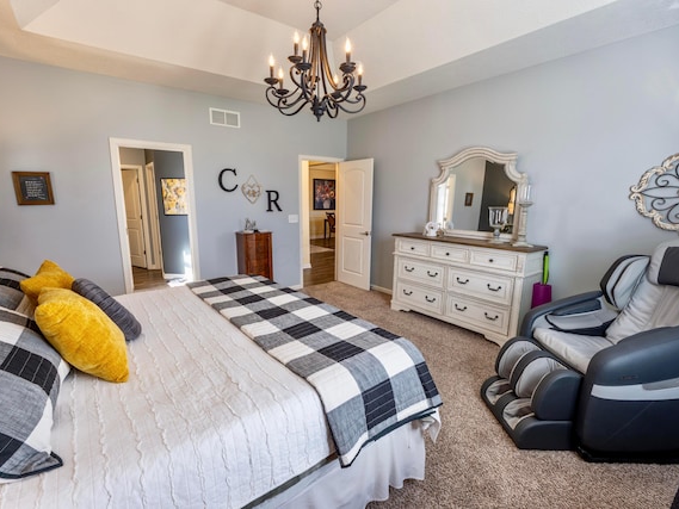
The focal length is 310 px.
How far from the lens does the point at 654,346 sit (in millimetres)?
1534

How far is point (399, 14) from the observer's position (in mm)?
2768

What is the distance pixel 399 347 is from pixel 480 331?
2.00 metres

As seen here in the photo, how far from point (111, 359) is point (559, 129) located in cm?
361

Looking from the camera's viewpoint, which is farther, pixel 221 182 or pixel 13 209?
pixel 221 182

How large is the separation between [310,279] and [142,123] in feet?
10.4

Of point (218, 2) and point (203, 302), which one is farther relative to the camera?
point (218, 2)

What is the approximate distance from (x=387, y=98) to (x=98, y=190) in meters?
3.36

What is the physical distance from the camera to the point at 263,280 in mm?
2574

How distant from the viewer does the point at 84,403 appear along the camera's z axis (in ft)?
3.42

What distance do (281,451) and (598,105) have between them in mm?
3355

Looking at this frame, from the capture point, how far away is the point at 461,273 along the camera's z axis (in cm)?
319

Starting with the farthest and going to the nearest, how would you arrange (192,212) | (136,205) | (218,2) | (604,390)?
(136,205) > (192,212) > (218,2) > (604,390)

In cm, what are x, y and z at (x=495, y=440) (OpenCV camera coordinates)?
(90, 108, 184)

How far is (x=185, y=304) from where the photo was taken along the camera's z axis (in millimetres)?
2032

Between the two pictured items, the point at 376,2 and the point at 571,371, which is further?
the point at 376,2

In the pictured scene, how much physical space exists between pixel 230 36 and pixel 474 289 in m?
3.32

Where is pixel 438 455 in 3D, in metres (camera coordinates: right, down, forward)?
(0.54, 1.11, 1.73)

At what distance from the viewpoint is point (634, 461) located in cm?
170

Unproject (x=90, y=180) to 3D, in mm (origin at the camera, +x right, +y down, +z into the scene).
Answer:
(-2511, -742, 3005)

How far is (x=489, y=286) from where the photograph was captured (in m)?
2.98

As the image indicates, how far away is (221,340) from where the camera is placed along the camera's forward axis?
5.03 feet

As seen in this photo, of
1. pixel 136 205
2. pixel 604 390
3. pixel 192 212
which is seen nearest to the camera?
pixel 604 390
